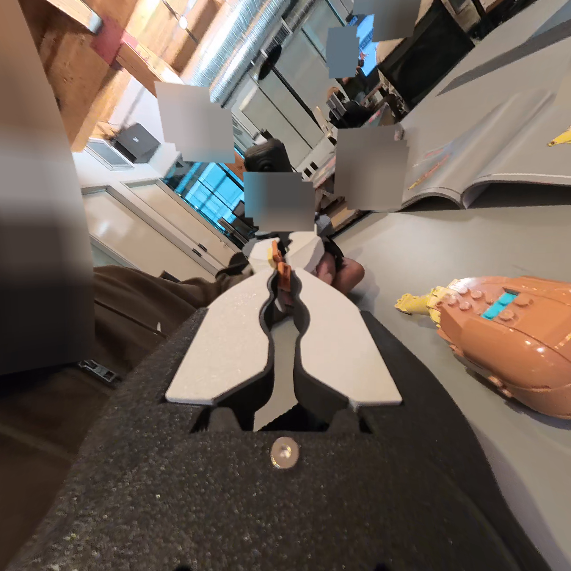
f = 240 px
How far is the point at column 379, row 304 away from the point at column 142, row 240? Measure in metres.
3.254 metres

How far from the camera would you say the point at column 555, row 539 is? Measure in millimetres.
85 millimetres

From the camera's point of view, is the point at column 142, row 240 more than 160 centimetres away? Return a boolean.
true

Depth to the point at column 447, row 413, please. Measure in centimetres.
6.2 centimetres

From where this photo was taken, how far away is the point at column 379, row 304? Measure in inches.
9.3 inches

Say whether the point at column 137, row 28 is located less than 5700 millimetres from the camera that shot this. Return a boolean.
true

